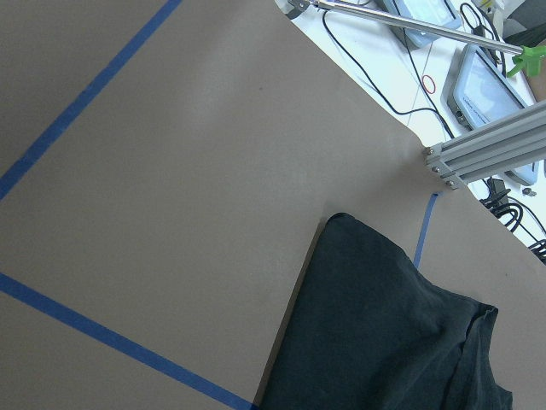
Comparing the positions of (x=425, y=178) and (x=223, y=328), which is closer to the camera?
(x=223, y=328)

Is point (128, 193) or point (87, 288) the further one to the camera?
point (128, 193)

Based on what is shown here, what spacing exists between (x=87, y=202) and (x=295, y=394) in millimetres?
243

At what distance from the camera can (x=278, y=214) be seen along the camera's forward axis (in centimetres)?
40.2

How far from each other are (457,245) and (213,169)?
0.369 m

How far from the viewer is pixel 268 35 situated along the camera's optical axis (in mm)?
455

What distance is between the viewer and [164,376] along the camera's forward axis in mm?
306

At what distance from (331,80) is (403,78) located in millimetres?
338

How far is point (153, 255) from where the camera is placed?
32.4 cm

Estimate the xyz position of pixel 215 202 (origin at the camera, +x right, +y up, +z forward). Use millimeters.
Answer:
(-54, 5, 367)

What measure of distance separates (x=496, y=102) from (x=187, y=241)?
33.20 inches

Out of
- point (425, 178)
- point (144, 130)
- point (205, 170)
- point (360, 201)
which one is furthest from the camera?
point (425, 178)

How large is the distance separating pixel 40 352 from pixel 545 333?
0.688 meters

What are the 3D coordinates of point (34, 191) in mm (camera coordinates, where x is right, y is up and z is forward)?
(-175, 11, 290)

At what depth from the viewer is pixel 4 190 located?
28.0 cm

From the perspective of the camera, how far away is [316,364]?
37.7 centimetres

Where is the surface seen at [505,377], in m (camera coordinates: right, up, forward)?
(0.315, -0.232, 0.536)

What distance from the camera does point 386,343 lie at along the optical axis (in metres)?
0.434

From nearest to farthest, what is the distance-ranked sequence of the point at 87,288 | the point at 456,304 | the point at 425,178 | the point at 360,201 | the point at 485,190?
the point at 87,288
the point at 360,201
the point at 456,304
the point at 425,178
the point at 485,190

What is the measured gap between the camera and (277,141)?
42.5cm

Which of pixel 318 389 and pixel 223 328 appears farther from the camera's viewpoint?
pixel 318 389

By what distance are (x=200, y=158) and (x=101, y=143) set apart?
0.085 m

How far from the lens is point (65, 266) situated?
0.288 meters
